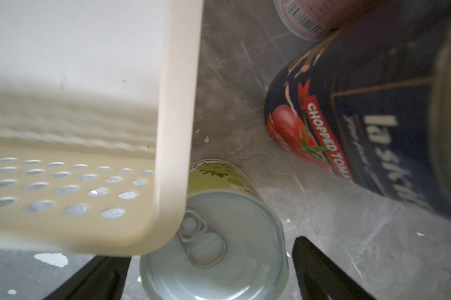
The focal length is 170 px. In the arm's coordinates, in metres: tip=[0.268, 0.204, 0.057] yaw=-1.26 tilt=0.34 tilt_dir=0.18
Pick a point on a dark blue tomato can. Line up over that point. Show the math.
Dark blue tomato can: pixel (358, 130)
Spot straight below the gripper: (205, 202)
Error right in the picture ≈ 0.053 m
Error up in the picture ≈ 0.060 m
Picture right, in the arm's axes = (cos(yaw), sin(yaw)) = (cos(-1.26), sin(-1.26)) = (0.306, -0.952)
Picture up, in the arm's axes = (-sin(yaw), cos(yaw)) = (0.952, 0.306)
Move = error right × picture right + error up × picture up = 0.053 × (0.306, -0.952) + 0.060 × (0.952, 0.306) = (0.073, -0.032) m
Target = tip + move = (0.268, 0.204) + (0.073, -0.032) = (0.341, 0.172) m
Distance to move = √(0.073² + (-0.032)²) = 0.080 m
Lined up to begin with (within 0.02 m)? 0.080 ≥ 0.02, so no
